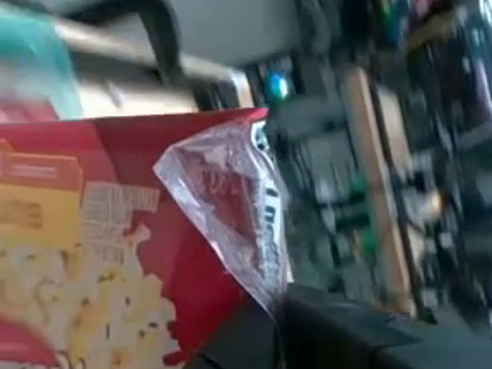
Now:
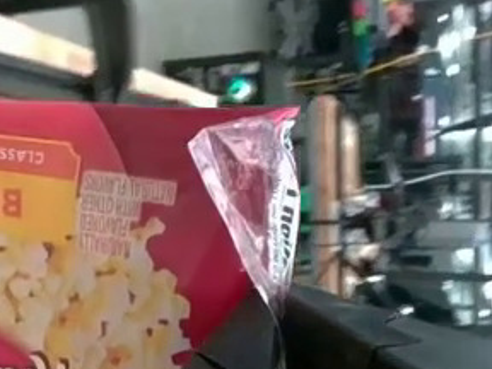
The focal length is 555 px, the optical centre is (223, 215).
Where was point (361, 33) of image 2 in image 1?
[389, 10]
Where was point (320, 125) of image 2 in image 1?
[358, 98]
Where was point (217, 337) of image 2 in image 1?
on the gripper
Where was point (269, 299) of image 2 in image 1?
on the gripper
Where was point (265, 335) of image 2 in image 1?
on the gripper
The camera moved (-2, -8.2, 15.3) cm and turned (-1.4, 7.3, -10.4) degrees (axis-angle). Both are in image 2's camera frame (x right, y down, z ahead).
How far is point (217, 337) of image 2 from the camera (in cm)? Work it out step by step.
Match in image 1: it moves with the camera, so can't triangulate
Depth ≈ 8.0 cm
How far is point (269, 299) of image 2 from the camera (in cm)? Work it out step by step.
Match in image 1: it moves with the camera, so can't triangulate
Depth ≈ 9.6 cm
